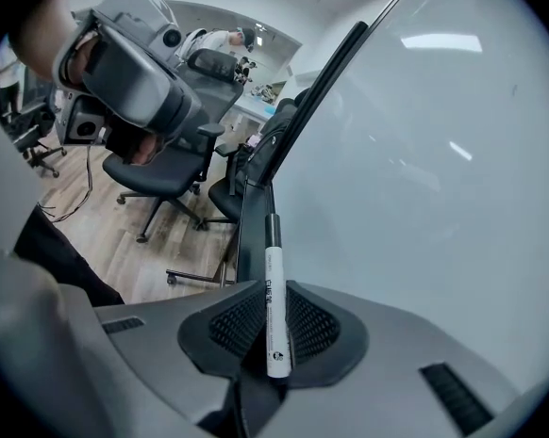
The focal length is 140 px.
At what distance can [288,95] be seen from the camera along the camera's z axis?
1916 mm

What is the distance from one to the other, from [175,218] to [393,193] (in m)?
1.20

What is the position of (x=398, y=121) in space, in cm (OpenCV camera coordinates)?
(8.3, -6.6, 6.5)

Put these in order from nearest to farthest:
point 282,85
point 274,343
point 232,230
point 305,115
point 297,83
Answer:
point 274,343 → point 305,115 → point 232,230 → point 297,83 → point 282,85

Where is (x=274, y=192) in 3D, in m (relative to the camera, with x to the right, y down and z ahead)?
(-0.001, -0.045, 0.239)

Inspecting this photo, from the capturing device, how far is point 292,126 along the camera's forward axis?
210 millimetres

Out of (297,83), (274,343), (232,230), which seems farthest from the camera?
(297,83)

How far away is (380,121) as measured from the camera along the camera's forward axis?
7.9 cm

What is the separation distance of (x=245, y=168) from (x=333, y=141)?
2.063 feet

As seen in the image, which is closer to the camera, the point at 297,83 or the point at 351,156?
the point at 351,156

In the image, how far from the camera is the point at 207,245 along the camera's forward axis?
98.3 cm

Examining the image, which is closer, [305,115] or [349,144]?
[349,144]

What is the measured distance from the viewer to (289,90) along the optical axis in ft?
6.23

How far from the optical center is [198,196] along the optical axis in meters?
1.15

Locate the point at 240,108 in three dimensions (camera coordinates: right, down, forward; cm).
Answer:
(-30.5, -94.3, 102.5)

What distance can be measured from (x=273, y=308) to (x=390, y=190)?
4.54 inches

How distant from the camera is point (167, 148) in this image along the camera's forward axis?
0.73 metres

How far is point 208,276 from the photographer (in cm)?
85.4

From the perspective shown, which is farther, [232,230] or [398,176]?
[232,230]

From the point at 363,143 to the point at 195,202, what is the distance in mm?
1248

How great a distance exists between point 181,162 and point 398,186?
37.50 inches

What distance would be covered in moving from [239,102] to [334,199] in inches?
60.12

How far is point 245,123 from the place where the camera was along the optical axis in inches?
108.47
